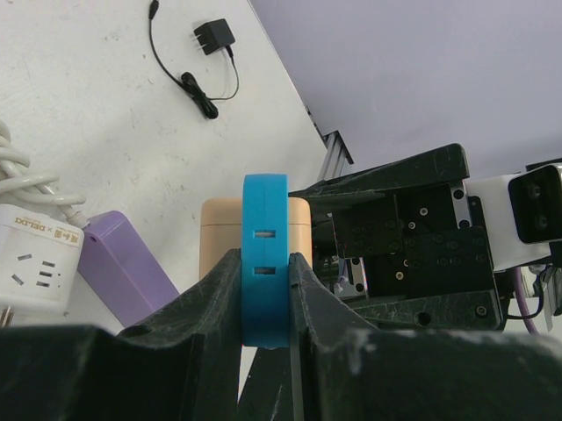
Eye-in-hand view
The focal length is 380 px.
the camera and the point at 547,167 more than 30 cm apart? No.
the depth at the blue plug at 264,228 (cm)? 13.0
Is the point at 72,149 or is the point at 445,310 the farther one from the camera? point at 72,149
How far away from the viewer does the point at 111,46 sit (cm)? 38.4
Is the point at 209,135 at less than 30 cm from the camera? No.
